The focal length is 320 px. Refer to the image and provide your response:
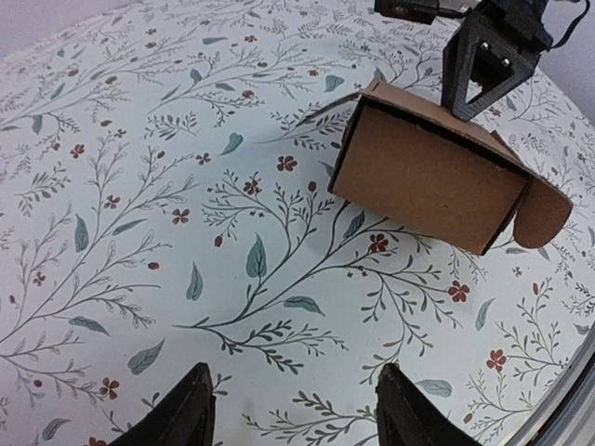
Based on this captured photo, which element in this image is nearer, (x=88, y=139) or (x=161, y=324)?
(x=161, y=324)

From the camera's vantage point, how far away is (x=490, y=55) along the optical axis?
0.19 meters

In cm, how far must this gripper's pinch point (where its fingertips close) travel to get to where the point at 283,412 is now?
9.9

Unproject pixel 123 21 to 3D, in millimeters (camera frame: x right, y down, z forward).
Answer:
(-255, -292, 362)

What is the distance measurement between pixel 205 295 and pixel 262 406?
3.16 inches

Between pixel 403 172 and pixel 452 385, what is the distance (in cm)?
14.9

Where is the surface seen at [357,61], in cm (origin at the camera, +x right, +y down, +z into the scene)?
(7.3, -18.2, 33.5)

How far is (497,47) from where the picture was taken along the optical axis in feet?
0.60

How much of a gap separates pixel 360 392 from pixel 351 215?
0.13m

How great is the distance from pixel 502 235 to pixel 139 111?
1.169ft

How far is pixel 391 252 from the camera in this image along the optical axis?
0.22m

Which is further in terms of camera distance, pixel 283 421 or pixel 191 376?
pixel 283 421

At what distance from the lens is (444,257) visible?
0.23m

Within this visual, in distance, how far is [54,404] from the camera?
0.15m

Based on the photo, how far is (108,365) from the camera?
6.62 inches

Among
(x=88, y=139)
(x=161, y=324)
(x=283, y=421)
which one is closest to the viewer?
(x=283, y=421)

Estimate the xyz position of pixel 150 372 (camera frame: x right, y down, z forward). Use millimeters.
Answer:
(-92, 97, 171)

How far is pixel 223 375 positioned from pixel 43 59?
1.564ft

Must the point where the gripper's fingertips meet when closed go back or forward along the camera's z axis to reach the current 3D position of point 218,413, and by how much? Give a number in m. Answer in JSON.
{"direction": "forward", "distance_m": 0.071}

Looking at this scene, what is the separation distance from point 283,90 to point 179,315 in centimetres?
22.6

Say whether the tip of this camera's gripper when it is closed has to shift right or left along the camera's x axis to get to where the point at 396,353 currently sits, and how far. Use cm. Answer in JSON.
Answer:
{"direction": "right", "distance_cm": 6.7}

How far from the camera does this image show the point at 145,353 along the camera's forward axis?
0.18m

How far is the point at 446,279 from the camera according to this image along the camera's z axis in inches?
8.57

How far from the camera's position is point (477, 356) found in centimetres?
19.0

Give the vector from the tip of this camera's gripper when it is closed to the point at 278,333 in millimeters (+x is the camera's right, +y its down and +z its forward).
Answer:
(-11, 20, 99)

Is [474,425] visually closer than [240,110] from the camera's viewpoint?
Yes

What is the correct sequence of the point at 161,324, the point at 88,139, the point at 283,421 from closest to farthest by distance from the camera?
the point at 283,421 < the point at 161,324 < the point at 88,139
